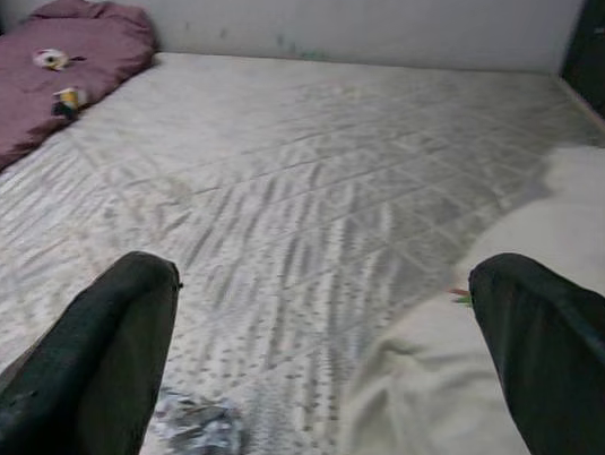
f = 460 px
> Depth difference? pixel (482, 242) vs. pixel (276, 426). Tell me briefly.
Around 7.4 cm deeper.
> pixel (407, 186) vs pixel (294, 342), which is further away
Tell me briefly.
Pixel (407, 186), I'd say.
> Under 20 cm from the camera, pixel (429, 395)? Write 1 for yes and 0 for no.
0
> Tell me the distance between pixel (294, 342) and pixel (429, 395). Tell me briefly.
It comes to 18.2 cm.
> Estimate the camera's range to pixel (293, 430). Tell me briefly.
Approximately 44.2 cm.
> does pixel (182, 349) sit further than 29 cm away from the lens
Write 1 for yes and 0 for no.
1
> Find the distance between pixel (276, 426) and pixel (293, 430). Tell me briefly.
It comes to 1.7 cm.
